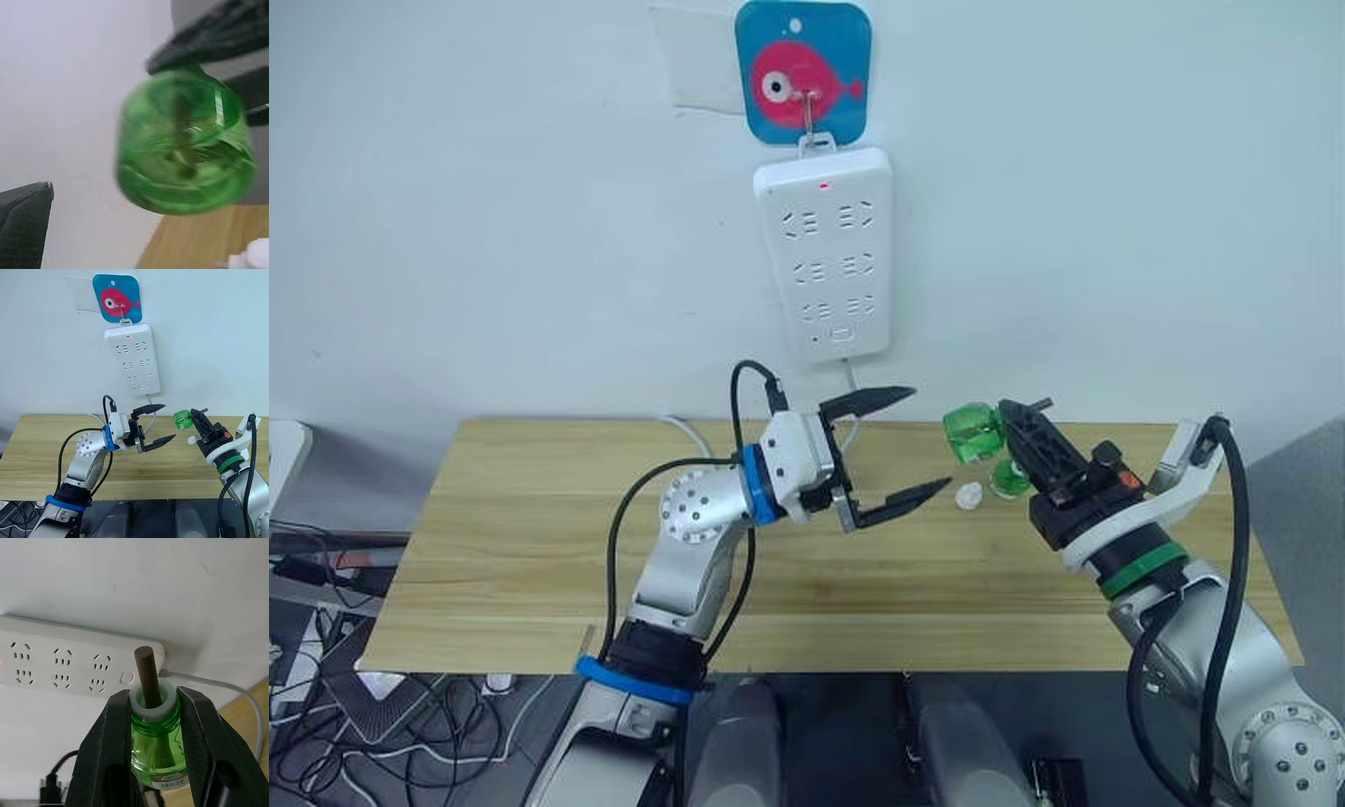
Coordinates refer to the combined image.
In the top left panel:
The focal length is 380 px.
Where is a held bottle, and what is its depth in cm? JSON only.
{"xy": [184, 140], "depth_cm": 11.7}
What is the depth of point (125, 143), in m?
0.124
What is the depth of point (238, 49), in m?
0.127
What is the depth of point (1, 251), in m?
0.070
